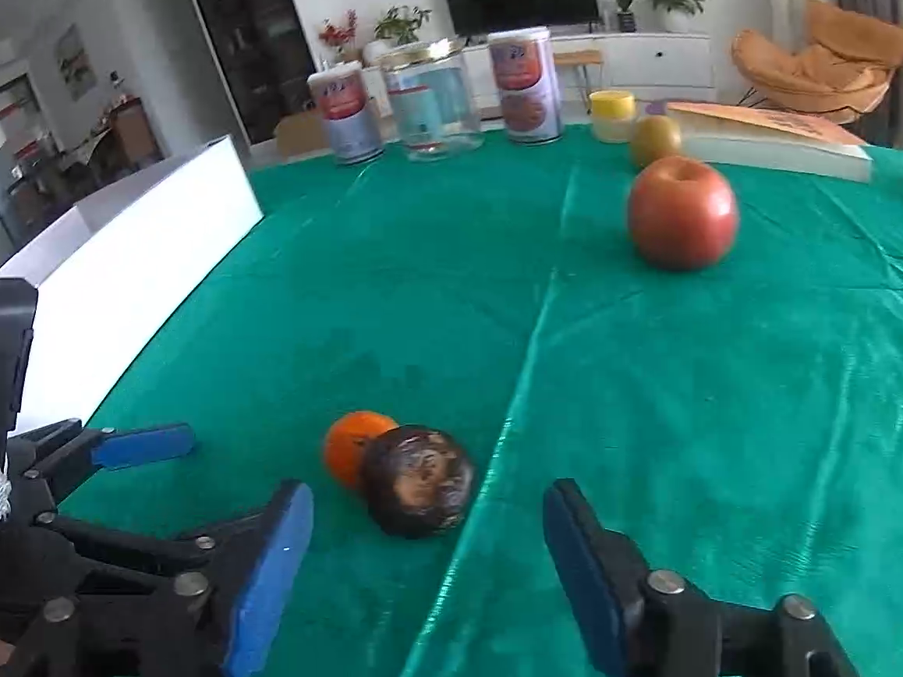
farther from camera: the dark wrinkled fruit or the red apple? The red apple.
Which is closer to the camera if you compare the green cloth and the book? The green cloth.
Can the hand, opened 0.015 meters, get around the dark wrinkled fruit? Nope.
